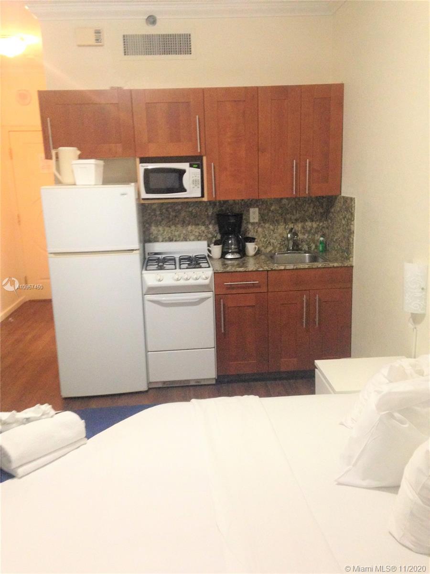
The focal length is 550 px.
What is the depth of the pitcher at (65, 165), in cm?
369.2
